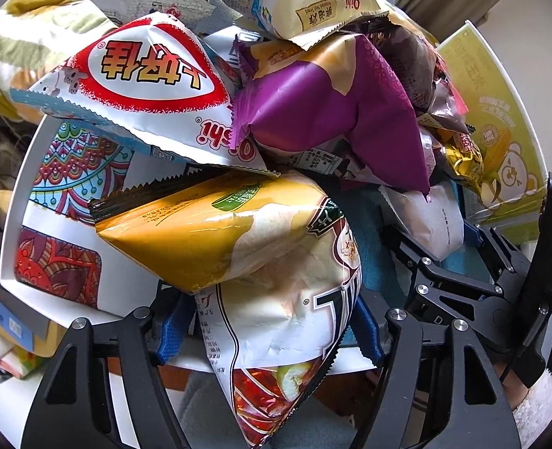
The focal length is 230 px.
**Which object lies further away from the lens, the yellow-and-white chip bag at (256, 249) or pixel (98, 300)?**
Pixel (98, 300)

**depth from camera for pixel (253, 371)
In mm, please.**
Roughly 74 millimetres

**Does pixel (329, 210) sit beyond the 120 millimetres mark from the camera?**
No

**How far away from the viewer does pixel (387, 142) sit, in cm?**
Roughly 8.8 centimetres

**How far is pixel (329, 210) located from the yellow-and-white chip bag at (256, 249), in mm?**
Roughly 24 millimetres

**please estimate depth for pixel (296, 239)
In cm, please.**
Roughly 6.8 centimetres

